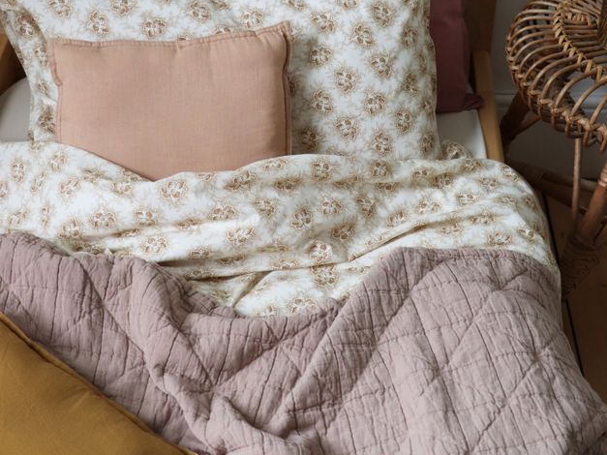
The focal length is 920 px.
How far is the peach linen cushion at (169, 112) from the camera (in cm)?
143.7
